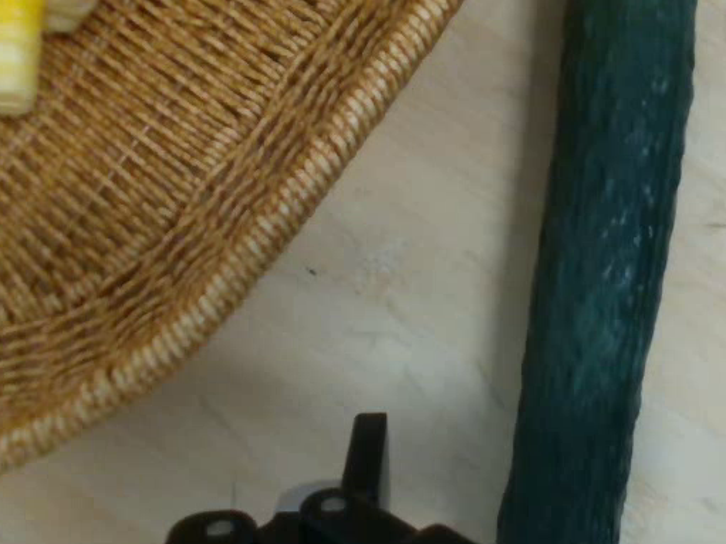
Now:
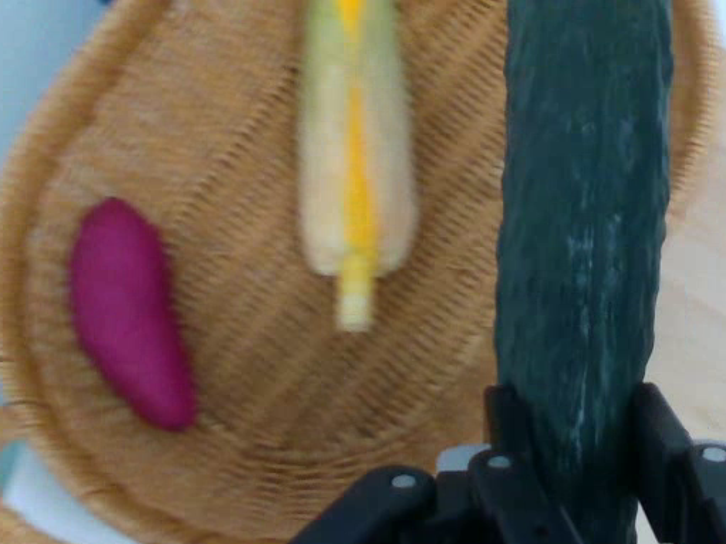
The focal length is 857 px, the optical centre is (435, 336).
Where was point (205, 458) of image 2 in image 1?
out of view
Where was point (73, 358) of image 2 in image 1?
out of view
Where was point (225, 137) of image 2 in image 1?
out of view
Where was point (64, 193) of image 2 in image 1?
out of view
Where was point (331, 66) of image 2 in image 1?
out of view
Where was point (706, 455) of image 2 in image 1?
moved
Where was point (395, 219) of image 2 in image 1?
out of view
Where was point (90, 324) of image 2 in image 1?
out of view
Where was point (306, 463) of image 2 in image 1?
out of view
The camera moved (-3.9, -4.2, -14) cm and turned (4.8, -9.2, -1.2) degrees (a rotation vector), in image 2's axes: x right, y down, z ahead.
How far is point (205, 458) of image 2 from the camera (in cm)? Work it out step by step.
Same point in image 1: out of view, so can't triangulate
Depth ≈ 42.5 cm
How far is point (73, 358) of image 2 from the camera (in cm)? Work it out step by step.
Same point in image 1: out of view, so can't triangulate
Depth ≈ 41.7 cm
